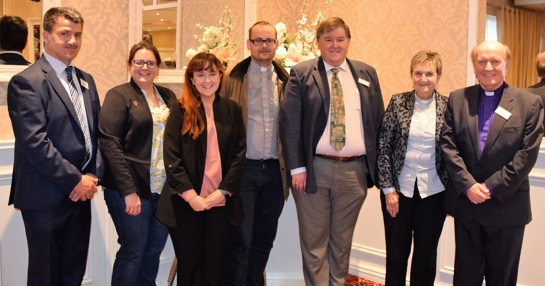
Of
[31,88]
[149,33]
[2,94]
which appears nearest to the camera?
[31,88]

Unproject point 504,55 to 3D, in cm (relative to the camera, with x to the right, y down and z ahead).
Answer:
(121, -46, 232)

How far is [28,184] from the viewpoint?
207 centimetres

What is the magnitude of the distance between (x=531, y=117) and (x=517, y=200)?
0.43 m

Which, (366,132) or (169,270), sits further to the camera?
(169,270)

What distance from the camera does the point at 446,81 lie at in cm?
319

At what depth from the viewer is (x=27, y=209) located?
2076 mm

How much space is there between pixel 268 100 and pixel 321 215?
2.43 ft

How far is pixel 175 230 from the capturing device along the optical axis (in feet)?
7.46

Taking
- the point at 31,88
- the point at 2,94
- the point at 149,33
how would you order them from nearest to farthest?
the point at 31,88
the point at 2,94
the point at 149,33

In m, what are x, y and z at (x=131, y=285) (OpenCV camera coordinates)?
(-0.75, 0.76, 2.37)

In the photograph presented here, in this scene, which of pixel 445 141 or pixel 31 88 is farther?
pixel 445 141

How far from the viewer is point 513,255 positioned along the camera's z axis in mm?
2301

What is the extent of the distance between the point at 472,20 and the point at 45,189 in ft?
9.33

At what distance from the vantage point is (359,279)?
3.55 m

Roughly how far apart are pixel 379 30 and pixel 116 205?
2415 mm

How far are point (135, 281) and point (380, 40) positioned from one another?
2.52 m

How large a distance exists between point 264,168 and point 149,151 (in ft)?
2.19

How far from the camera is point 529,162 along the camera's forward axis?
223 cm

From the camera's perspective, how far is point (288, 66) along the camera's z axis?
312cm

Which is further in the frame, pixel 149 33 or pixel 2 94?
pixel 149 33

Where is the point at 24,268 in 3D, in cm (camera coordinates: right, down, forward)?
(-142, 72, 254)

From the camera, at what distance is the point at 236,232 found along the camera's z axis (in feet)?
8.55
